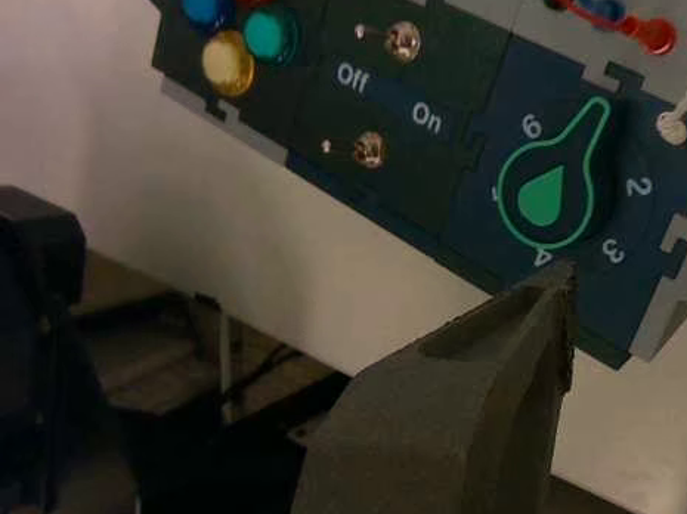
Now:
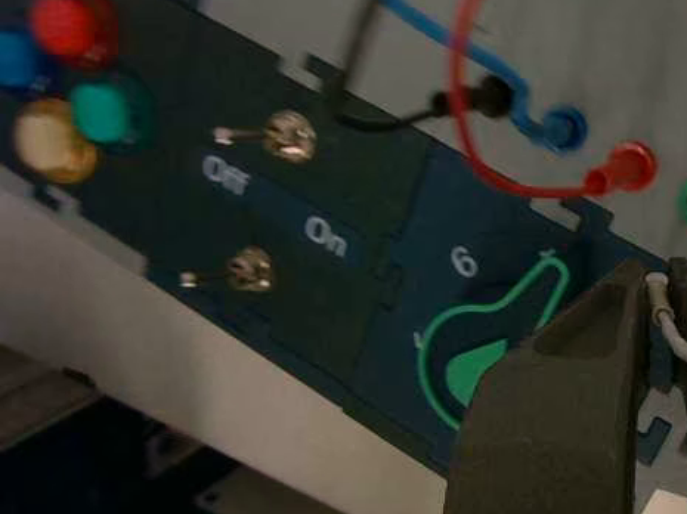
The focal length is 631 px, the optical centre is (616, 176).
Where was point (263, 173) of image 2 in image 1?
[379, 74]
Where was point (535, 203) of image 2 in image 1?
[586, 73]
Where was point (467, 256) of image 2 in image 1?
[534, 121]
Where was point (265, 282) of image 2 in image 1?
[377, 159]
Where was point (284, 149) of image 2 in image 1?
[399, 50]
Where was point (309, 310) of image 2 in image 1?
[412, 179]
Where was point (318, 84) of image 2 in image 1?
[425, 0]
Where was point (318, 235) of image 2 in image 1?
[421, 117]
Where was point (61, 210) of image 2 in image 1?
[227, 119]
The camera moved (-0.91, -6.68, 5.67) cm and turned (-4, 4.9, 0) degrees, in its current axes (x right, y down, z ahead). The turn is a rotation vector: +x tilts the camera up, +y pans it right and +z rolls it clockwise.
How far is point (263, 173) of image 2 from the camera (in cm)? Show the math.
Same point in image 1: (379, 74)
Lens distortion: small
Corrected for the turn = (379, 74) rotated by (4, -4.9, 0) degrees = (311, 23)
Disparity in y = 23 − 173 = -150 px
Pixels from centre = 23 − 176 = -153 px
Depth = (focal length × move down − pixels from centre × move ahead) ÷ disparity = (631 × (-6.68) − (-153) × 5.67) ÷ (-150) = (-4215.08 − (-867.51)) ÷ (-150) = -3347.57 ÷ (-150) = 22.3 cm
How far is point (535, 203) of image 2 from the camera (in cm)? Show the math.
Same point in image 1: (586, 73)
Lens distortion: small
Corrected for the turn = (586, 73) rotated by (4, -4.9, 0) degrees = (531, 26)
Disparity in y = 26 − 203 = -177 px
Pixels from centre = 26 − 176 = -150 px
Depth = (focal length × move down − pixels from centre × move ahead) ÷ disparity = (631 × (-6.68) − (-150) × 5.67) ÷ (-177) = (-4215.08 − (-850.5)) ÷ (-177) = -3364.58 ÷ (-177) = 19.0 cm
